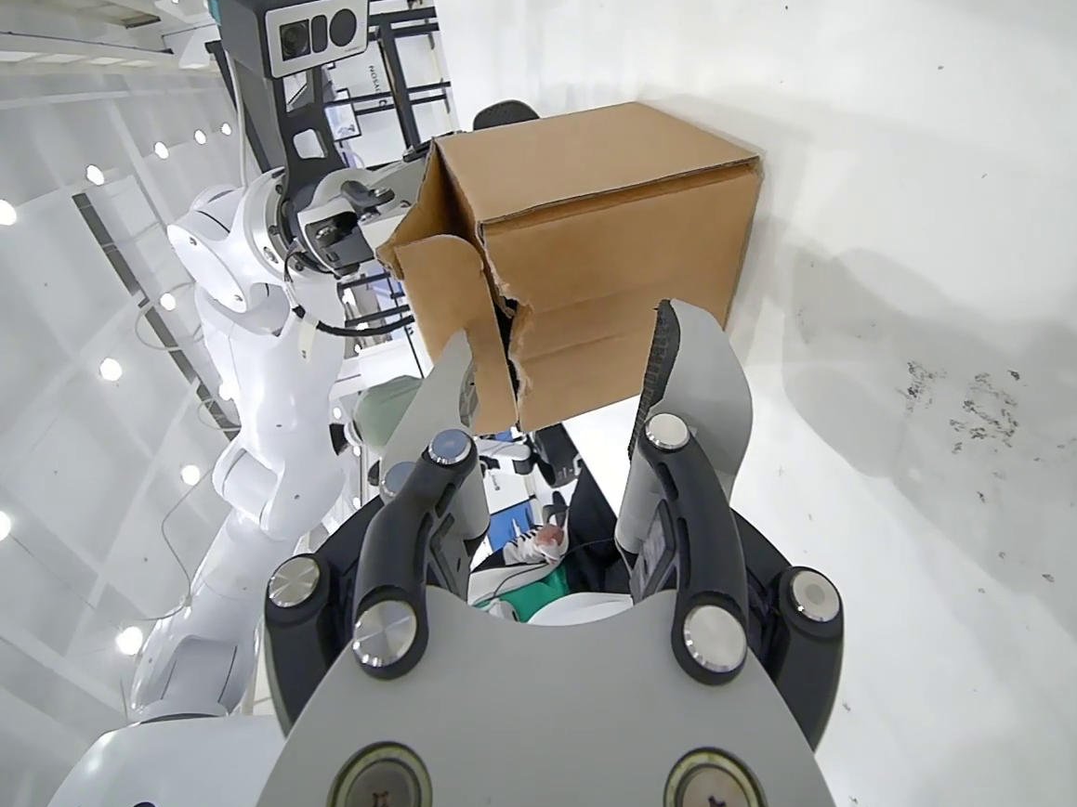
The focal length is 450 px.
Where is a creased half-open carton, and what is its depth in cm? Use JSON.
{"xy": [555, 230], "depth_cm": 11.3}
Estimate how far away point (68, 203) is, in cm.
360.8
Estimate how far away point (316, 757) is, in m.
0.050
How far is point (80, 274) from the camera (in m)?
3.678
